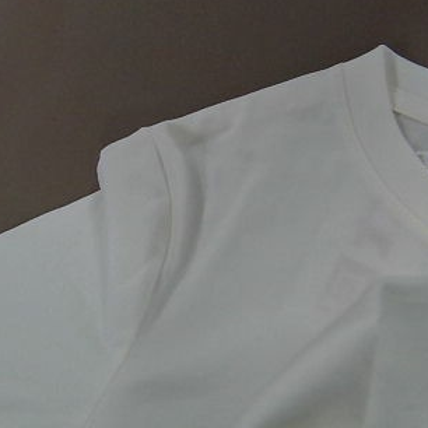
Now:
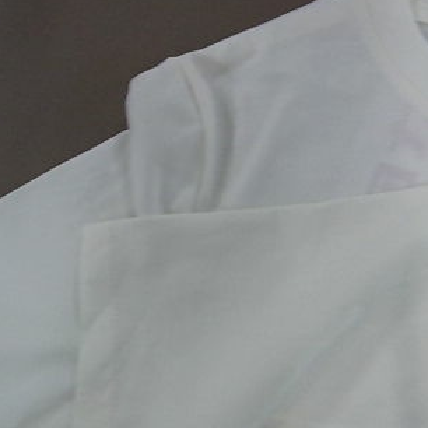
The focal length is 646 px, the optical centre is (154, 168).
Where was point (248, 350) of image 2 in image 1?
[191, 426]
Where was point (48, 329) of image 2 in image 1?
[13, 376]
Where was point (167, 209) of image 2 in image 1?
[131, 278]
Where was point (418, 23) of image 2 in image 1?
[397, 113]
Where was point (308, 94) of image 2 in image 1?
[278, 175]
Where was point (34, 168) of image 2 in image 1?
[14, 217]
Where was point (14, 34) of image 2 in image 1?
[7, 79]
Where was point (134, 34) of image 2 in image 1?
[119, 92]
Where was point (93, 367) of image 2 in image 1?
[50, 418]
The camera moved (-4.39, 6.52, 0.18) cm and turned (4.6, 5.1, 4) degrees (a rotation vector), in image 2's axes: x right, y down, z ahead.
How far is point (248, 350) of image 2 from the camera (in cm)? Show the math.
Match in image 1: (191, 426)
Lens distortion: small
With the camera's turn undone = (191, 426) rotated by (-4.6, -5.1, -4) degrees = (154, 486)
Parallax in y = 486 - 350 = 136 px
Pixels from centre = 486 - 168 = 318 px
Depth = (focal length * move down - pixels from centre * move ahead) / parallax = (646 * 6.52 - 318 * 0.18) / 136 = (4211.92 - 57.24) / 136 = 4154.68 / 136 = 30.5 cm
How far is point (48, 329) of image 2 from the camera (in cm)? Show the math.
Match in image 1: (13, 376)
Lens distortion: small
With the camera's turn undone = (13, 376) rotated by (-4.6, -5.1, -4) degrees = (-36, 453)
Parallax in y = 453 - 329 = 124 px
Pixels from centre = 453 - 168 = 285 px
Depth = (focal length * move down - pixels from centre * move ahead) / parallax = (646 * 6.52 - 285 * 0.18) / 124 = (4211.92 - 51.3) / 124 = 4160.62 / 124 = 33.6 cm
